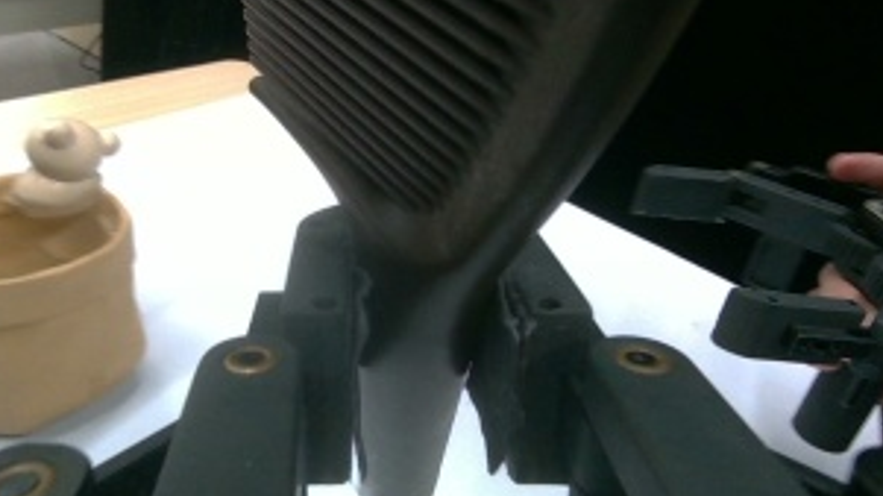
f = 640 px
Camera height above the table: 22.3 cm
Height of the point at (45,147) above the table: 9.7 cm
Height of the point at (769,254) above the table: 10.6 cm
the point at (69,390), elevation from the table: 2.0 cm
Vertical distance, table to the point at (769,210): 12.4 cm
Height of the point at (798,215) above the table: 12.8 cm
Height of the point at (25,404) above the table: 2.1 cm
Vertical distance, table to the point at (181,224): 0.0 cm
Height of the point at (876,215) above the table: 14.1 cm
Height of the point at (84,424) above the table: 0.0 cm
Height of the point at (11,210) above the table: 6.5 cm
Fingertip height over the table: 15.9 cm
